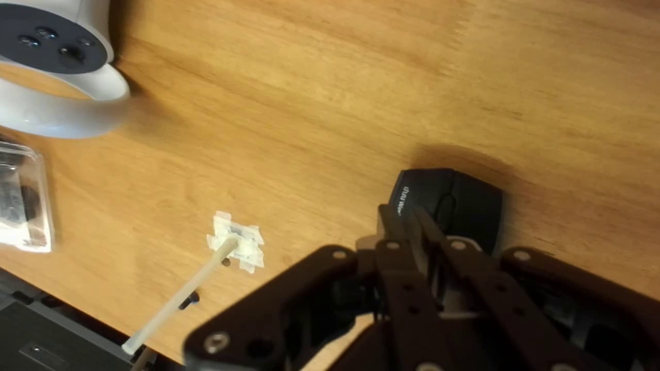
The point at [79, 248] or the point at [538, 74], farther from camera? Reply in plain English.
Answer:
Comparing how far the point at [79, 248] and the point at [538, 74] are from the camera, the farther is the point at [79, 248].
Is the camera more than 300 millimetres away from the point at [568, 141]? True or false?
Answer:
False
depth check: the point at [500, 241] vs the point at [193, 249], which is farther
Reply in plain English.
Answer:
Measured from the camera, the farther of the point at [500, 241] and the point at [193, 249] is the point at [193, 249].
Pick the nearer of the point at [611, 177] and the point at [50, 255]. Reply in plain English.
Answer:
Between the point at [611, 177] and the point at [50, 255], the one that comes first in depth is the point at [611, 177].
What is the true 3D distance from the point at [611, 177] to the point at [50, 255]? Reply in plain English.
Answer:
The distance from the point at [611, 177] to the point at [50, 255] is 460 millimetres.
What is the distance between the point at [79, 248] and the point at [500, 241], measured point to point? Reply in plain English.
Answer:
The actual distance between the point at [79, 248] and the point at [500, 241] is close to 359 millimetres.
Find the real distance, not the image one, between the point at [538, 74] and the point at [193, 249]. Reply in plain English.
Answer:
The point at [538, 74] and the point at [193, 249] sit about 261 millimetres from each other.
